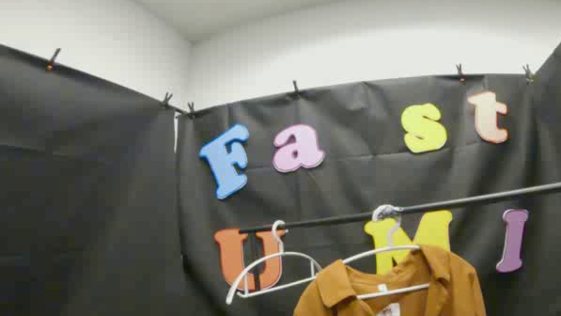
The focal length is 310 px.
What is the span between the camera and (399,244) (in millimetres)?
955

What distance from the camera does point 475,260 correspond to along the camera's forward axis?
0.876 m

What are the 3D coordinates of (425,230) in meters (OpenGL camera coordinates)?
(0.512, -0.282, -0.945)

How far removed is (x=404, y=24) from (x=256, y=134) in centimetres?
146.3

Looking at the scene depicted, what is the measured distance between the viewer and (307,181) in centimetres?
115.3

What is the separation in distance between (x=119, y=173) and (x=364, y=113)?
39.10 inches

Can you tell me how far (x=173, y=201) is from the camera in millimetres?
1199

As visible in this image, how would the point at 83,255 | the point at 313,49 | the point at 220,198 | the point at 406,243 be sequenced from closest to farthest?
the point at 83,255
the point at 406,243
the point at 220,198
the point at 313,49

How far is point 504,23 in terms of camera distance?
1.412 meters

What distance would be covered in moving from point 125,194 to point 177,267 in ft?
1.265

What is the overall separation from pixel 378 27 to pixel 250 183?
1.572 m

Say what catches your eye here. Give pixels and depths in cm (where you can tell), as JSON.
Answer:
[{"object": "black rail", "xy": [476, 199], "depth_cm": 41.6}, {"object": "white hanger", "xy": [393, 247]}]

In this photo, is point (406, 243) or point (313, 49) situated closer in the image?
point (406, 243)

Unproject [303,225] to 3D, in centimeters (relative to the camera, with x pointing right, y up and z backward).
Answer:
(4.9, -16.9, -65.2)

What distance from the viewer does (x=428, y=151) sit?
1062 millimetres

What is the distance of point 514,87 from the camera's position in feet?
3.312

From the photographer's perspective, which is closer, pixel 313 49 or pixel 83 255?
pixel 83 255

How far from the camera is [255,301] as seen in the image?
1.016m
